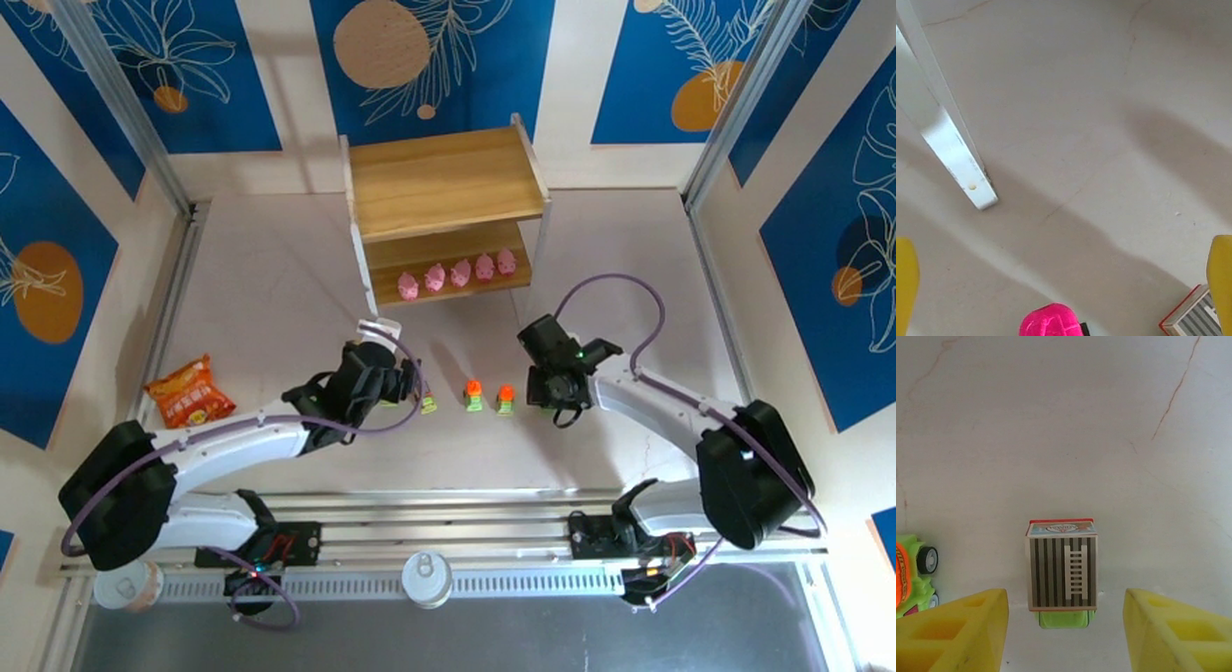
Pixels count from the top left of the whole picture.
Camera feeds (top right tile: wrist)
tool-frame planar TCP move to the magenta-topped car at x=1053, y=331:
left by 0.3cm; down by 7.3cm
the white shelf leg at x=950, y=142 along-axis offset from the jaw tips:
5.8cm
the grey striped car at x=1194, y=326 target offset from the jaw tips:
right by 5.2cm; down by 6.8cm; forward by 3.0cm
